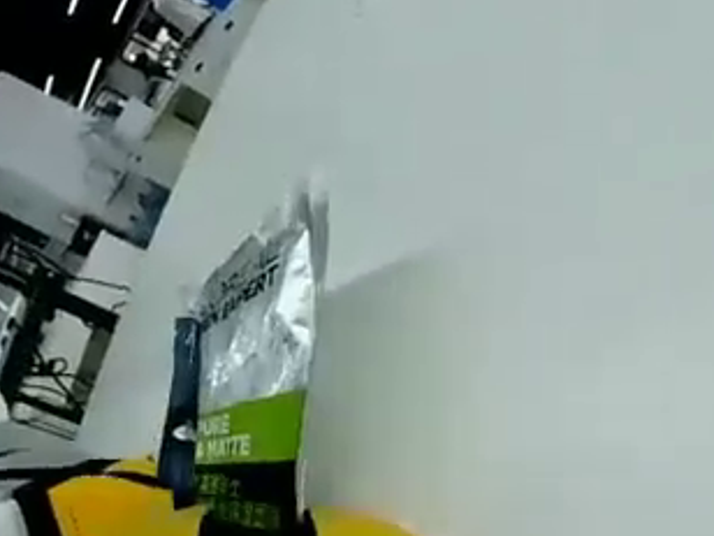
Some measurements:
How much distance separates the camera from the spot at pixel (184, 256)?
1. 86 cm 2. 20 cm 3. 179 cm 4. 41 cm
4.
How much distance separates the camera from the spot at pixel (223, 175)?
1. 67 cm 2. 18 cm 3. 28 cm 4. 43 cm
4.
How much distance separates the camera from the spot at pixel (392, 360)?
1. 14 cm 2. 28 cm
1.
